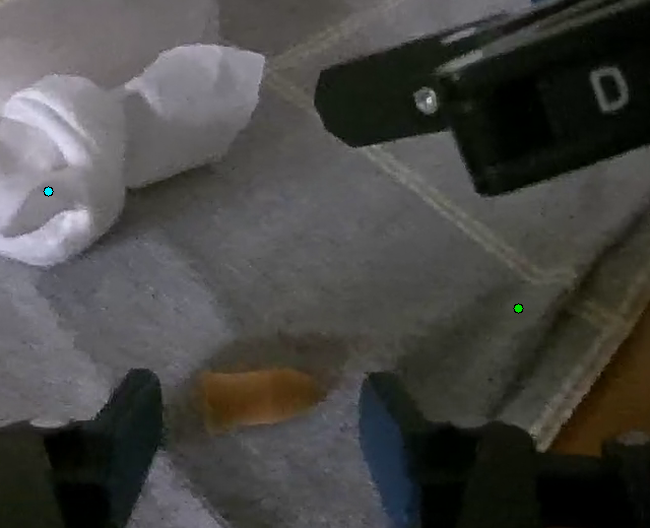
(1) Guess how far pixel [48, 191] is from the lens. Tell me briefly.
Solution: Looks like 6.7 inches.
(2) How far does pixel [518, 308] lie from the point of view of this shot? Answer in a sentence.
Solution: Pixel [518, 308] sits about 7.7 inches away.
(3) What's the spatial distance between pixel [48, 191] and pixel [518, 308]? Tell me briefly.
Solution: About 4.8 inches, straight-line.
